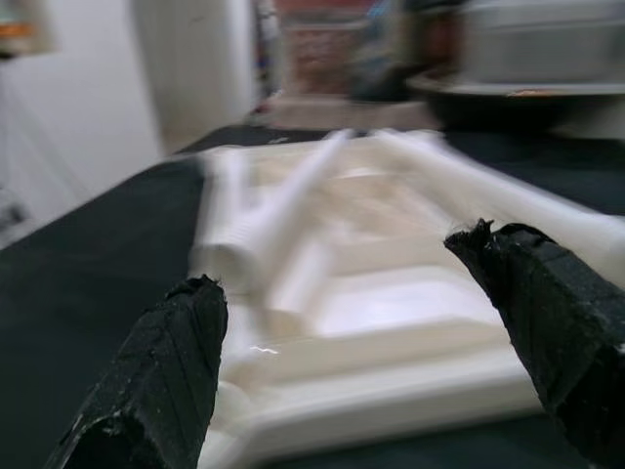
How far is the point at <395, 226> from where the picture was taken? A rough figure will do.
38 cm
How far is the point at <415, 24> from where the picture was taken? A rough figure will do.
101 cm
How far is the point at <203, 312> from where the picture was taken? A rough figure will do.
9 cm
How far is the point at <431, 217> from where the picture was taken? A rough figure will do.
39 cm
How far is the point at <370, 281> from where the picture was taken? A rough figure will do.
33 cm
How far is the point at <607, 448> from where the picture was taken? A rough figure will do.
7 cm
